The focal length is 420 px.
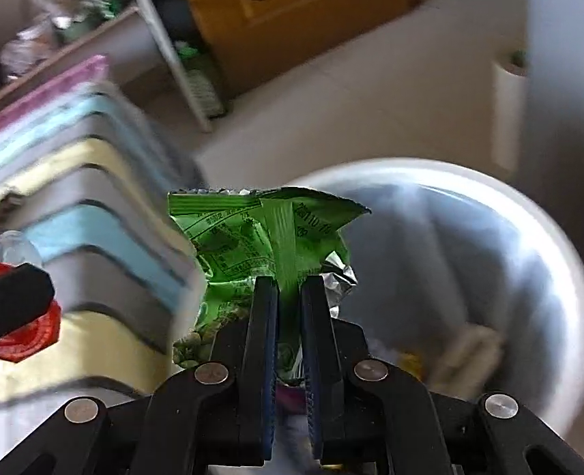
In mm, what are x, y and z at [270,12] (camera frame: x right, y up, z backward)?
(-65, 688, -1163)

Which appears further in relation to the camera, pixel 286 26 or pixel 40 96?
pixel 286 26

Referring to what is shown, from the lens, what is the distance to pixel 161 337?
0.29m

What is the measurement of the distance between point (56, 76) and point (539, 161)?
1340 millimetres

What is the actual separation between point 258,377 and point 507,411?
5.0 cm

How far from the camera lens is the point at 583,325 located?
17.8cm

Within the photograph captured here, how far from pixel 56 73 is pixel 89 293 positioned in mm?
1235

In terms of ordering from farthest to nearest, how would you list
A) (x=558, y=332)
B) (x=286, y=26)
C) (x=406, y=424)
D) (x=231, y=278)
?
(x=286, y=26), (x=558, y=332), (x=231, y=278), (x=406, y=424)

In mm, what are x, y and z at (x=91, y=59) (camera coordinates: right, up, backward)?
(-662, 569, -1174)

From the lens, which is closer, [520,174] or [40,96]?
[520,174]

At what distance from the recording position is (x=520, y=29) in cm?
117.4

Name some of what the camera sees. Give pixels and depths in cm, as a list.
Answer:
- pale round trash bin (570, 272): 19.8 cm
- crumpled green snack wrapper (259, 252): 12.7 cm

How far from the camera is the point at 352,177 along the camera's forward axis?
11.73 inches

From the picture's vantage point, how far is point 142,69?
1353 millimetres

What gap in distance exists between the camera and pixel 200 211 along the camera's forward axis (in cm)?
12.8

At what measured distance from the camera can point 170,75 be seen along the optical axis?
4.681 ft

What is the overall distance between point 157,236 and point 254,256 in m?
0.29

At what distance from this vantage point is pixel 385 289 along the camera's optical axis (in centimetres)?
36.0
